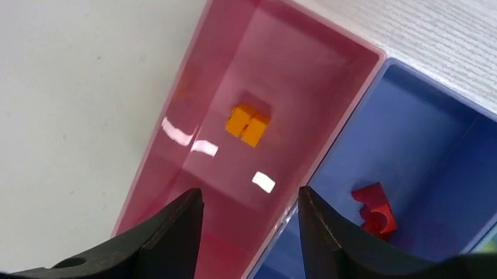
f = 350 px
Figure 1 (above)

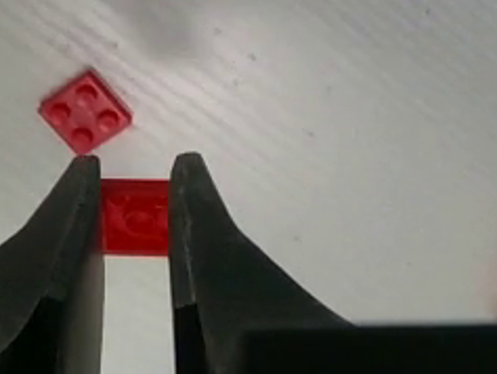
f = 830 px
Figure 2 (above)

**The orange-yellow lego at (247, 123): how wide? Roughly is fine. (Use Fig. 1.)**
0.02 m

